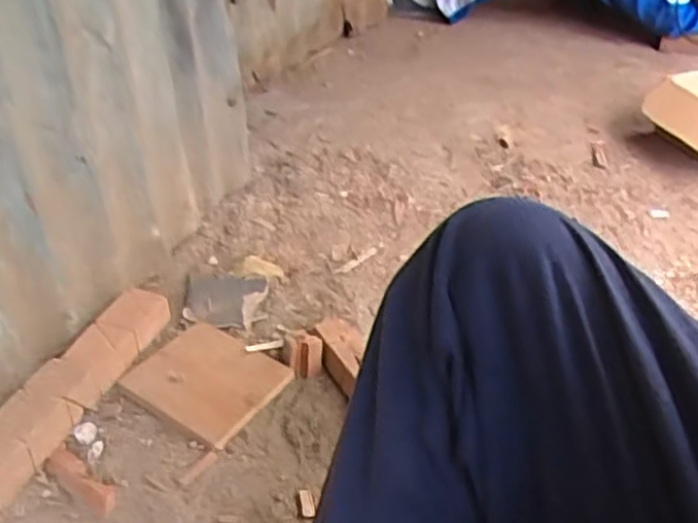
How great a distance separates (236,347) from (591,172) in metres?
0.70

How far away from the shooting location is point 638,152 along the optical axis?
4.201 ft

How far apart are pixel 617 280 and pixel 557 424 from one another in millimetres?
80

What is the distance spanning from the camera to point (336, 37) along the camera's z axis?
1655mm

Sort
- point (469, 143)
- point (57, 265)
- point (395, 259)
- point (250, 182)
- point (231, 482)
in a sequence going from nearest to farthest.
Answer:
point (231, 482) → point (57, 265) → point (395, 259) → point (250, 182) → point (469, 143)

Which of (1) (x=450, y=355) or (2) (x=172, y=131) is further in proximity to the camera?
(2) (x=172, y=131)

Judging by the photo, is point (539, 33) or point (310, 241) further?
point (539, 33)

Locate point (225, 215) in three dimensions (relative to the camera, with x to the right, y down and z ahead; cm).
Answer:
(-17.5, -6.5, 105.1)

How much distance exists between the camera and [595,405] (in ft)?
1.14

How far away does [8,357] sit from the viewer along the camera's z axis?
0.73 meters

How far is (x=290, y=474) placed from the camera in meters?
0.71

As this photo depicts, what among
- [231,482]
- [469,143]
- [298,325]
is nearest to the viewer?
[231,482]

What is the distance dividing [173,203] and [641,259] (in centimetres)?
65.9

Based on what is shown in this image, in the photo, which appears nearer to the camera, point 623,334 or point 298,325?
point 623,334

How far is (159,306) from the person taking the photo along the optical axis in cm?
83.9

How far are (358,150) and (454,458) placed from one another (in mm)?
922

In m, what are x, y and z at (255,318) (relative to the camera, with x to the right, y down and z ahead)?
(-0.110, 0.067, 0.872)

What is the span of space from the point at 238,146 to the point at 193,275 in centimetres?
21.3

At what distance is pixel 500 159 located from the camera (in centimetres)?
123.5

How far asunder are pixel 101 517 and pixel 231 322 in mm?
275

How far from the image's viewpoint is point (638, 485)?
0.34 meters

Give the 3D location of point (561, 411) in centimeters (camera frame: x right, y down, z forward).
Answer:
(10.1, 7.1, 35.3)

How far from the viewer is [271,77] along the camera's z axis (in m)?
1.52
